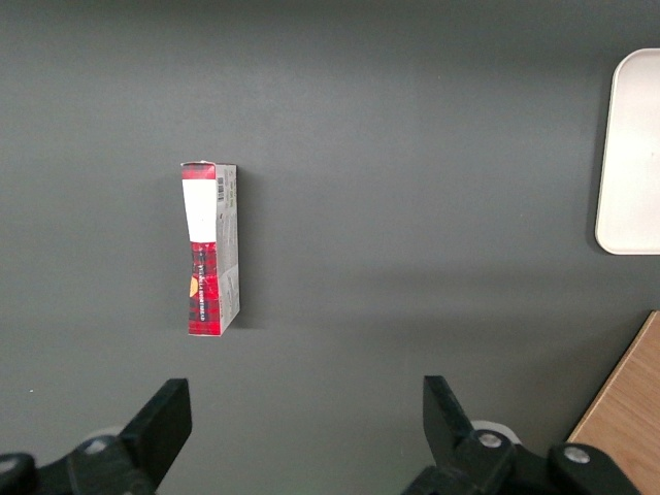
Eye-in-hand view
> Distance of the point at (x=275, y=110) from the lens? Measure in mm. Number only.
524
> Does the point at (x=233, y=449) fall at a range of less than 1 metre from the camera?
Yes
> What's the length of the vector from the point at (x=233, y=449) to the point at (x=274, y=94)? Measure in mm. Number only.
532
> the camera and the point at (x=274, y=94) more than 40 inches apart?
No
